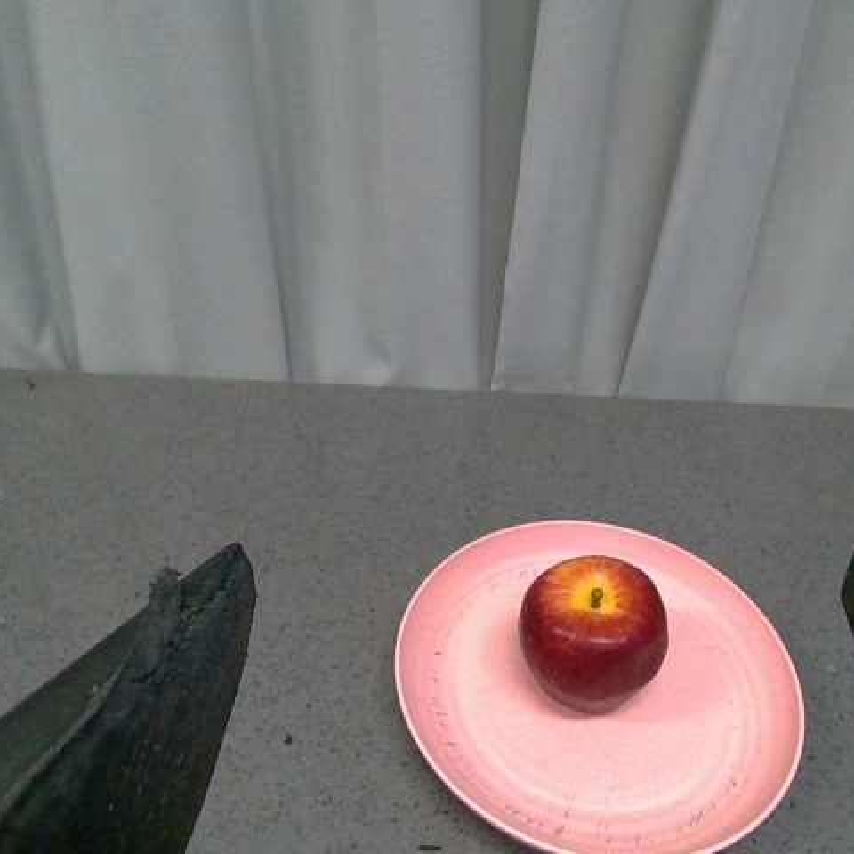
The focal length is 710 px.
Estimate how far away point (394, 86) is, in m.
0.55
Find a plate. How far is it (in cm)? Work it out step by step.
Position in the image: (676, 773)
Edges: (397, 687), (799, 687)
Span in the image = 799 - 397 = 402 px
Physical span: about 22.3 cm
Depth = focal length * physical span / span in the image = 710 * 22.3 / 402 = 39.4 cm
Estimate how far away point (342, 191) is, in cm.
60.8
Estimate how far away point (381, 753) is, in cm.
37.4
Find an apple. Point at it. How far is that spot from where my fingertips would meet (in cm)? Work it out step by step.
Where the fingertips would meet: at (547, 566), depth: about 10.2 cm
Apple: at (593, 614), depth: about 36.6 cm
Ahead = object depth - fingertip depth = 36.6 - 10.2 = 26.4 cm
Right of the fingertips: about 5.0 cm
Down from the fingertips: about 7.3 cm
Distance = sqrt(ahead^2 + right^2 + down^2) = sqrt(26.4^2 + 5.0^2 + 7.3^2) = 27.8 cm
